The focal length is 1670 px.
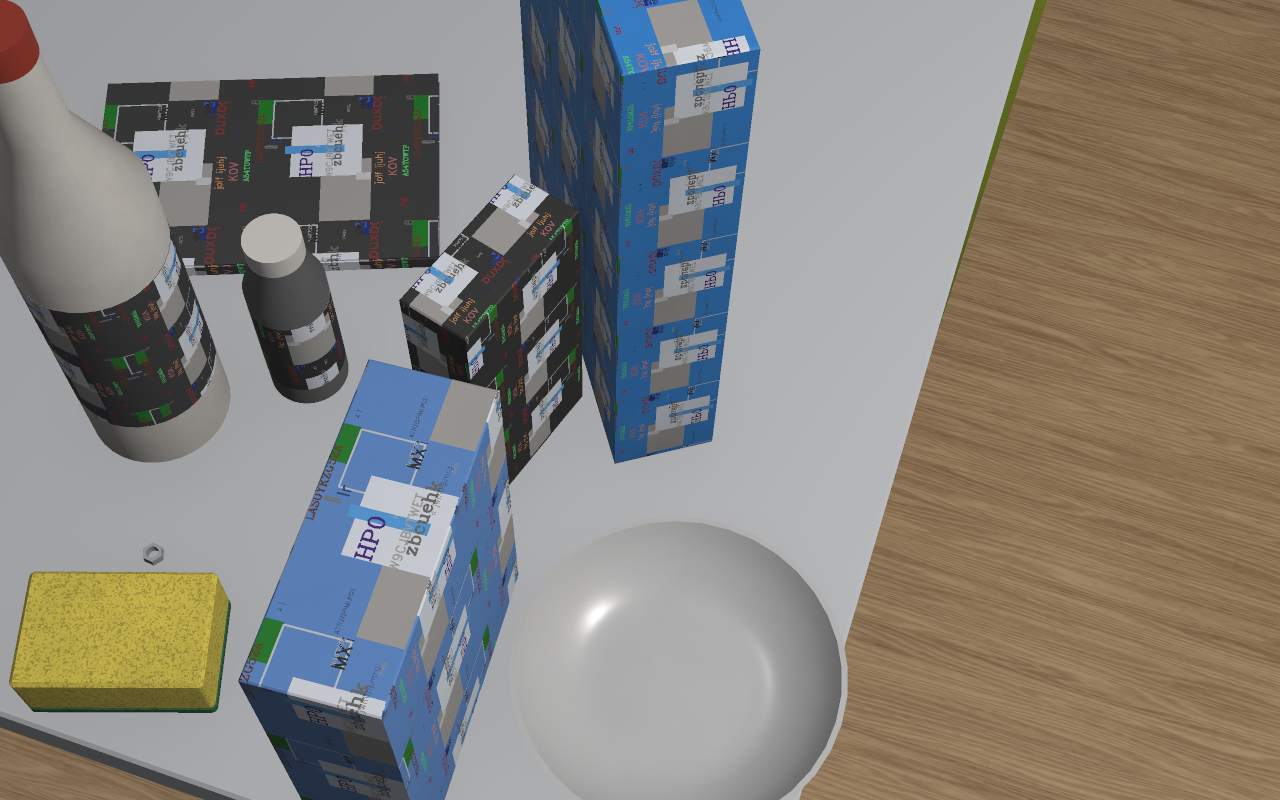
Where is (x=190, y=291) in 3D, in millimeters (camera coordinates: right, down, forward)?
(-225, -54, 837)

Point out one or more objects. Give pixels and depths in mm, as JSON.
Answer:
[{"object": "sponge", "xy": [122, 642], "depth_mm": 814}, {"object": "nut", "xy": [149, 550], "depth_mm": 878}]

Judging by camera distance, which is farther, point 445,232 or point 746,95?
point 445,232

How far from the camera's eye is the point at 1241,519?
1723mm

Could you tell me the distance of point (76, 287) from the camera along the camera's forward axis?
0.759 metres

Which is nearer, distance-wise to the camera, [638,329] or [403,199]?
[638,329]

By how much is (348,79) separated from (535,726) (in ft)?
1.433

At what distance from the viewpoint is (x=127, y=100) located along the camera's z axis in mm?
1019

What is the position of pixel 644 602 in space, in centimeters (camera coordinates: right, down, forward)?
(0.2, 10.5, 86.7)

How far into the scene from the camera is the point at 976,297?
1852 millimetres

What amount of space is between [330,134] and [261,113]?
0.151 feet

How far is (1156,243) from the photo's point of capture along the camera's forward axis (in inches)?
74.56

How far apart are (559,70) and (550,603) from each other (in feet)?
0.870

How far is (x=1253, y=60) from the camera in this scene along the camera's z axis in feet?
6.668

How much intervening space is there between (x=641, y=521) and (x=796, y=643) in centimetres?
10.0

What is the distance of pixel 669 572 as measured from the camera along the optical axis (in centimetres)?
86.9

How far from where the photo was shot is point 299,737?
0.689 meters

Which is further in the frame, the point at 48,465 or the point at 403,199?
the point at 403,199
